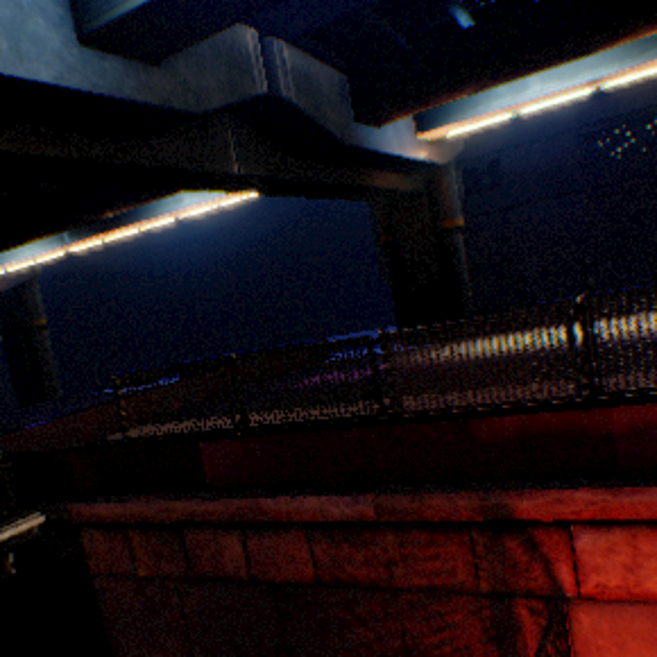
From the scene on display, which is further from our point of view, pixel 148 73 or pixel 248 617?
pixel 148 73

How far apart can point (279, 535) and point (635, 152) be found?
34.5 meters

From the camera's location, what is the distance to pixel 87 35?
39.0ft

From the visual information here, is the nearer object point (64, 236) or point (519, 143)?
point (64, 236)

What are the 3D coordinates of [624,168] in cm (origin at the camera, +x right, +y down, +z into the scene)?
(1405, -746, 3897)

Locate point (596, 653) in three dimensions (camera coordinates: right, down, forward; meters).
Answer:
(3.26, 4.07, 9.07)

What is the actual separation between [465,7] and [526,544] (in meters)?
15.3

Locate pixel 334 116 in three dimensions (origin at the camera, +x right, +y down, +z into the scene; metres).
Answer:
(-0.03, -5.63, 20.79)

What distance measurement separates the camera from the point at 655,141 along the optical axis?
39030mm

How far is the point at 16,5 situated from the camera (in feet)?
35.7

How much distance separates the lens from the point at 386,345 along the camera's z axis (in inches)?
396

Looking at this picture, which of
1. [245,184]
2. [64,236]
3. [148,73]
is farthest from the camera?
[64,236]

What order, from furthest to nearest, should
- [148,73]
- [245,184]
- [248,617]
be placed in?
[245,184], [148,73], [248,617]

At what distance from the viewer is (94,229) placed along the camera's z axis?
110ft

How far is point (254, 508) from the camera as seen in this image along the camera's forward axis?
1073 cm

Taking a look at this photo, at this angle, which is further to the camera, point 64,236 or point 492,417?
point 64,236

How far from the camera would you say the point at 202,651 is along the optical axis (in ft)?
38.7

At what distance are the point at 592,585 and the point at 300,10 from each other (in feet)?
49.2

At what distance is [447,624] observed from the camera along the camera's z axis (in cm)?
984

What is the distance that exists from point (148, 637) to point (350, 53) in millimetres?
16421

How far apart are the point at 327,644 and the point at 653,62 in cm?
2039

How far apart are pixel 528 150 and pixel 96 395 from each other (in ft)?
86.9

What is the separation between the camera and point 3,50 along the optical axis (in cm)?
1048
